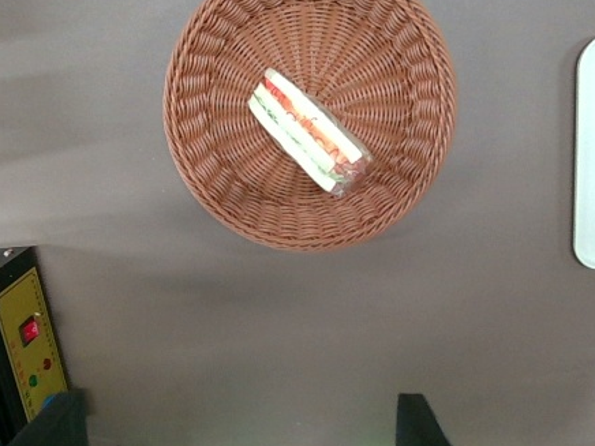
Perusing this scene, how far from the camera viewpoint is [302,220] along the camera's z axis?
59.7cm

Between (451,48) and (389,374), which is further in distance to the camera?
(389,374)

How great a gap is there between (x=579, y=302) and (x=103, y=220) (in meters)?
0.59

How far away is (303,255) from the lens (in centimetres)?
63.7

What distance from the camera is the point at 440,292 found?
0.65m

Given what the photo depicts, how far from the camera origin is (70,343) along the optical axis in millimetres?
673

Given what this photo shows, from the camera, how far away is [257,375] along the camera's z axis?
686 millimetres

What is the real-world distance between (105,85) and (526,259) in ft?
1.72

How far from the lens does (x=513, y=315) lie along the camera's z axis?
65.8 centimetres

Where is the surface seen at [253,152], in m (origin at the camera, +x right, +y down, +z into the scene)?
(-0.049, -0.079, 0.589)

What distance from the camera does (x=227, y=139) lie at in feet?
1.92

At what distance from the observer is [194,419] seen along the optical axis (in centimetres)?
70.6

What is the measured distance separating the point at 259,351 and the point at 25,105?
1.320 feet

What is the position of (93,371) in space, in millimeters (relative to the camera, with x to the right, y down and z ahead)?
(-269, 196, 685)

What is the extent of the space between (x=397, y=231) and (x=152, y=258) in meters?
0.30

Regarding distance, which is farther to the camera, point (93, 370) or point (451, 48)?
point (93, 370)

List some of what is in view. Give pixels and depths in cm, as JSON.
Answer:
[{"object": "basket", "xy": [352, 62], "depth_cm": 55.6}, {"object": "sandwich", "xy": [309, 131], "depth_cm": 49.8}]

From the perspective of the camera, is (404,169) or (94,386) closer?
(404,169)
